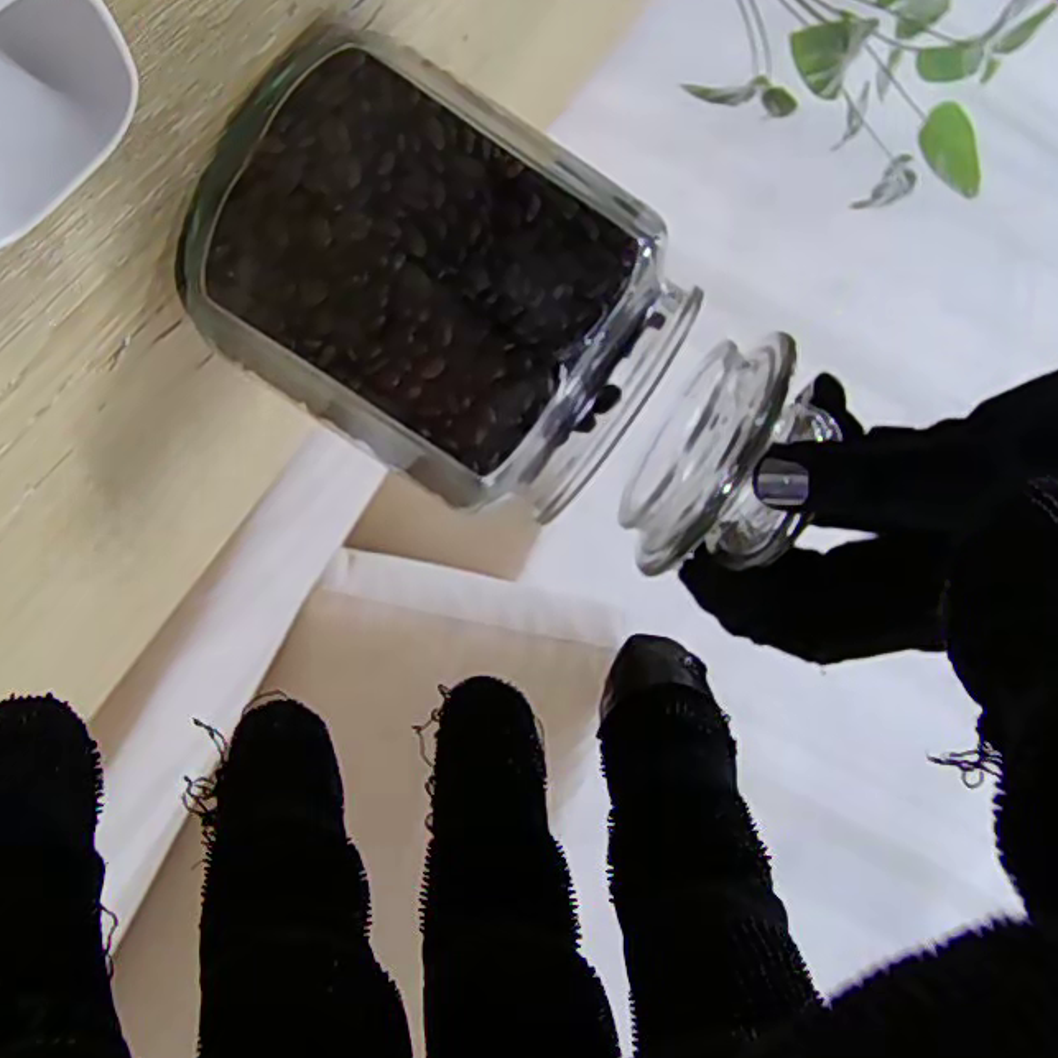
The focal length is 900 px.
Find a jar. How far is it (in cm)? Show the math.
Location: (418, 265)
Endpoints: (223, 137), (636, 413)
Size in pixels = sqrt((636 - 223)^2 + (413 - 137)^2) = 497 px
True size ≈ 14.3 cm
Depth = focal length * true size / size in pixels = 900 * 14.3 / 497 = 25.9 cm
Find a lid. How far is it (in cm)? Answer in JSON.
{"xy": [688, 504], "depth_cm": 29.4}
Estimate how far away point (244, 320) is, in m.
0.268
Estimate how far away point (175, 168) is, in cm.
23.7
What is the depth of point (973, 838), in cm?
62.0
